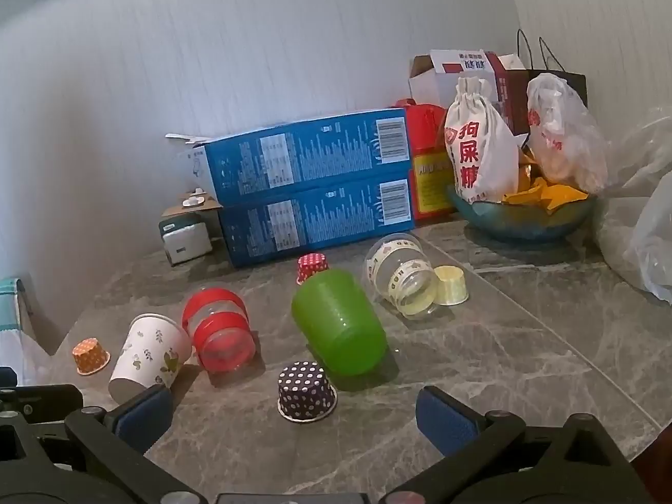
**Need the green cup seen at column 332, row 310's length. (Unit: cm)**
The overall length of the green cup seen at column 332, row 310 works out to 9.9 centimetres.

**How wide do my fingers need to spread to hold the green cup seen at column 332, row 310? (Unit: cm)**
The physical width of the green cup seen at column 332, row 310 comes out to 6.2 centimetres.

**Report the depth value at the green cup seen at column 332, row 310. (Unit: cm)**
The green cup seen at column 332, row 310 is at a depth of 32.1 centimetres.

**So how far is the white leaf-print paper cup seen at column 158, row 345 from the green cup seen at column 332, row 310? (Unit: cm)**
The 3D distance between the white leaf-print paper cup seen at column 158, row 345 and the green cup seen at column 332, row 310 comes to 16.3 centimetres.

